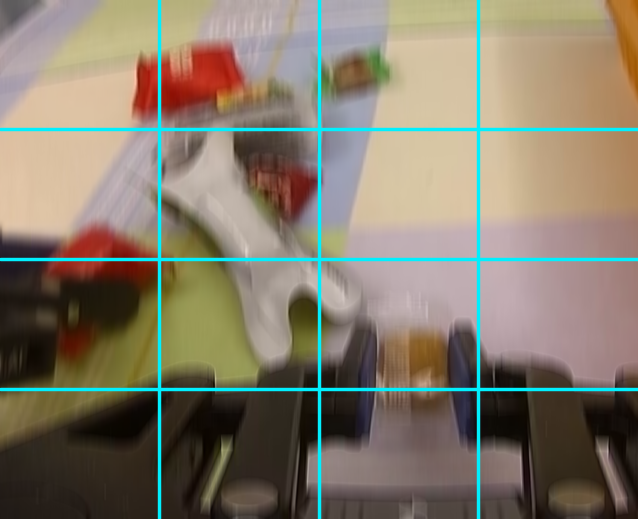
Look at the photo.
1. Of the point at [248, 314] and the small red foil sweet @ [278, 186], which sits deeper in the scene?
small red foil sweet @ [278, 186]
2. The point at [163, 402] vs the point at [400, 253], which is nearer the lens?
point at [163, 402]
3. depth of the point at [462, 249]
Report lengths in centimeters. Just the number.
21.4
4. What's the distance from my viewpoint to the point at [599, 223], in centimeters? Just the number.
20.6
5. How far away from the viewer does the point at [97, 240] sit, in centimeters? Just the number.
21.3
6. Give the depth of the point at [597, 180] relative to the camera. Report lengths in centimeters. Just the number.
22.1
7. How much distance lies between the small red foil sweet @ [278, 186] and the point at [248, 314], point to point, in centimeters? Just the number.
7.0
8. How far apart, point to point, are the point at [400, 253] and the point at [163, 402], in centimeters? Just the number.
14.5
